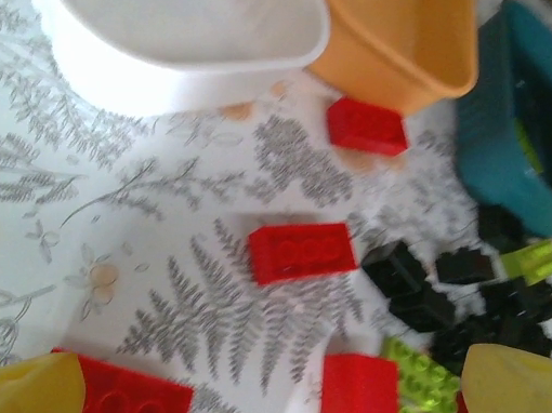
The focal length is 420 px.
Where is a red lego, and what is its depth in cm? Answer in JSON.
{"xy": [293, 252], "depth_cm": 24.6}
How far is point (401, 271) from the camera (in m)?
0.27
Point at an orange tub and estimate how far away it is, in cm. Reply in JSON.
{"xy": [406, 68], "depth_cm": 29.1}
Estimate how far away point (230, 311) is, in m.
0.24
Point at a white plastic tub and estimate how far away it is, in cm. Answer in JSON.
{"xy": [154, 34], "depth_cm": 26.8}
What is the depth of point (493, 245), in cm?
37.5
